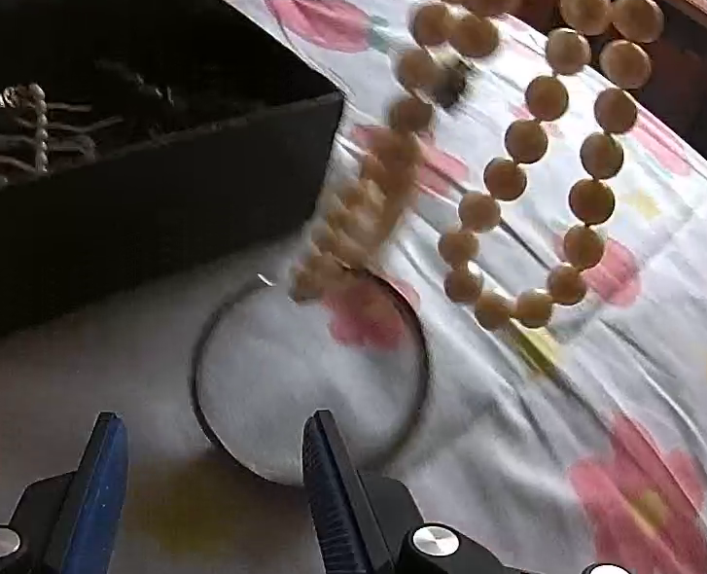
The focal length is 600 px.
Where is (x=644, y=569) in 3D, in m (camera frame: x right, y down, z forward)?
(0.101, 0.090, 0.166)

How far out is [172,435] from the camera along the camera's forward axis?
0.155 metres

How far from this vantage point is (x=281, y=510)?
15.0cm

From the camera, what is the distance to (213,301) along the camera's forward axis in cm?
18.8

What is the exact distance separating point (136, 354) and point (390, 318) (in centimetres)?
8.5

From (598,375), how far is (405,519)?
0.151 m

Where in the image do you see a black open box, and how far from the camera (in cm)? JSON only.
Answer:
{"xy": [122, 125], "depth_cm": 20.8}

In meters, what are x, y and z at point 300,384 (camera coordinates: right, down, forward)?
(-0.016, 0.029, 0.178)

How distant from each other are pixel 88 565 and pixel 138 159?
0.102m

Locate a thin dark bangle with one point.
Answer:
[219,358]

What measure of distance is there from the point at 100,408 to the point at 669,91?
136.8 centimetres

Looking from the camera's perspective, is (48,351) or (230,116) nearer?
(48,351)

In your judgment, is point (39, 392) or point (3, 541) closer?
point (3, 541)

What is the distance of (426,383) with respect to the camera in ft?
0.625

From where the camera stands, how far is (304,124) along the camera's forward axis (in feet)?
0.583

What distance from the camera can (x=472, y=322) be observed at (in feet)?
0.700

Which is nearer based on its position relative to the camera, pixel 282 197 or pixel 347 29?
pixel 282 197

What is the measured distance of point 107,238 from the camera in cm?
15.6

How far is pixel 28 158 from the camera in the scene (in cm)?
18.8
